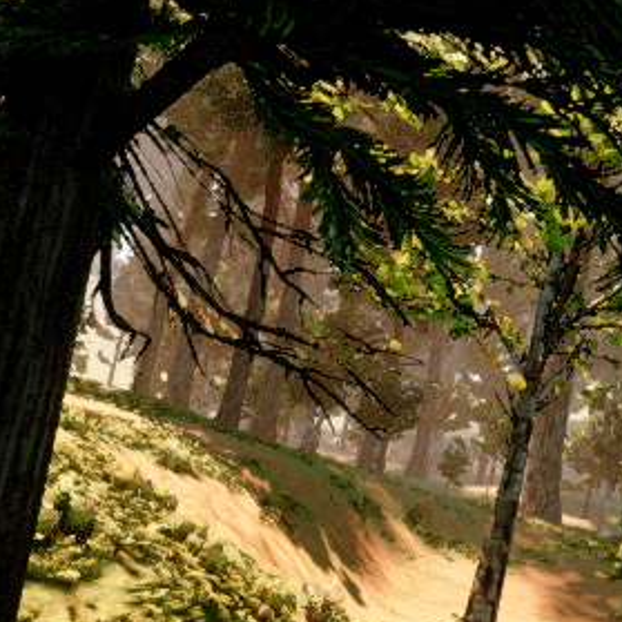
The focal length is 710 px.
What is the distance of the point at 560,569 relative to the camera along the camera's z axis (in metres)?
22.0

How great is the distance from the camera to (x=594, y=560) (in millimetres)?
23499

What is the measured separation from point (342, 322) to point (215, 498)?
27.4 meters

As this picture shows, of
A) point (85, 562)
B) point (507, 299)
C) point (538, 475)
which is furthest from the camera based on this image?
point (507, 299)

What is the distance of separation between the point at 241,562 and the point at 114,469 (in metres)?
2.63

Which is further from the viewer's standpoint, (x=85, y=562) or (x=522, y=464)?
(x=522, y=464)

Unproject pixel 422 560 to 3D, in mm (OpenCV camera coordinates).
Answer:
(3167, 7117, 19184)

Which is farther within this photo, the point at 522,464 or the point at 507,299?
the point at 507,299

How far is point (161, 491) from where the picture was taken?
11.5 m

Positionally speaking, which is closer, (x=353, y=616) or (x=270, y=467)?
(x=353, y=616)

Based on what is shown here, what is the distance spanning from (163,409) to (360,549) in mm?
6615

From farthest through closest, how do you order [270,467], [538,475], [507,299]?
[507,299] → [538,475] → [270,467]

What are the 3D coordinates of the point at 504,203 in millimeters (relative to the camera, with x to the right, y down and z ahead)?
(629, -330, 2284)

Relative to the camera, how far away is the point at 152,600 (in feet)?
24.4

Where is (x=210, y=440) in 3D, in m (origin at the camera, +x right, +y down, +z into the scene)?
(-2.30, 3.19, 17.31)

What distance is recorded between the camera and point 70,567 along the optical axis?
736cm

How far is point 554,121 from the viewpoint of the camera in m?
2.04

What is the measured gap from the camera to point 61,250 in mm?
2930

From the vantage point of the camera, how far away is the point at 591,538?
1058 inches

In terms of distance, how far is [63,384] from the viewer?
302 centimetres

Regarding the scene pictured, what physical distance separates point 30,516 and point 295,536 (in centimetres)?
1290

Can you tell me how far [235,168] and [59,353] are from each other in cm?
3355

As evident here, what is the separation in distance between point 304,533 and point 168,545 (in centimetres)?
716
